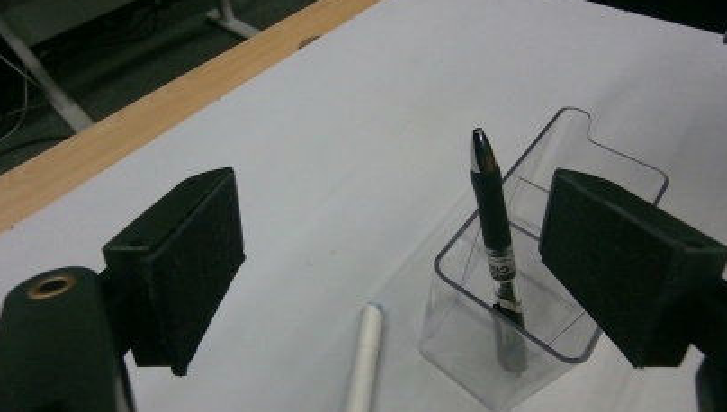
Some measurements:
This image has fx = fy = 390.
> Distance to the point at (623, 110) exceeds distance to the point at (13, 268) by how much in cm? Number only.
6.6
> Distance to the point at (299, 328) exceeds distance to the point at (639, 283) by how much in cm? Number only.
17.3
> Distance to the point at (162, 182) exceeds distance to the point at (533, 216) by how much in cm? Number only.
11.5
